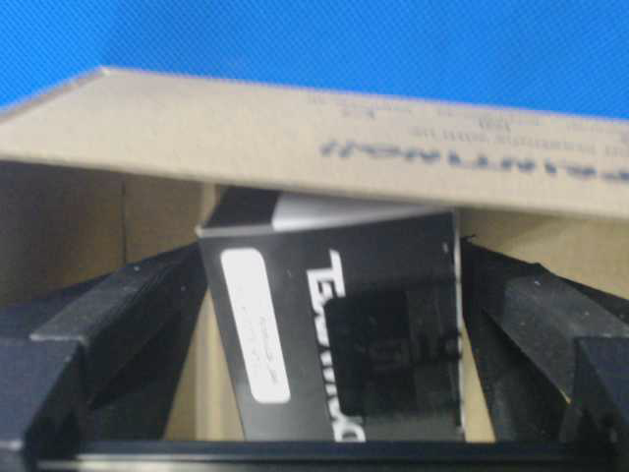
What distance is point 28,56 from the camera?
165mm

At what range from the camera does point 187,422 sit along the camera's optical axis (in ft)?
0.688

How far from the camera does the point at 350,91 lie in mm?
164

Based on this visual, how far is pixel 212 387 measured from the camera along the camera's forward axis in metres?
0.203

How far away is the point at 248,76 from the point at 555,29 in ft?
0.248

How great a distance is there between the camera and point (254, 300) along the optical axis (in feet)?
0.418

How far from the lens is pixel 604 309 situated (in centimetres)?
10.3

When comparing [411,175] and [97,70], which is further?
[97,70]

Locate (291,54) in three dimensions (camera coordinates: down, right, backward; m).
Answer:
(-0.048, -0.005, -0.160)

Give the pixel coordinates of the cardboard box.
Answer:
(295, 139)

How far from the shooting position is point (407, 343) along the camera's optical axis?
0.361ft

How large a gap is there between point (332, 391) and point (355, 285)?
0.071 feet

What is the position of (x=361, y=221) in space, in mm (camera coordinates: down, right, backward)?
(-4, 9, -115)

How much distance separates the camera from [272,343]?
0.130 meters

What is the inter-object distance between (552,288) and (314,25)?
0.086 m
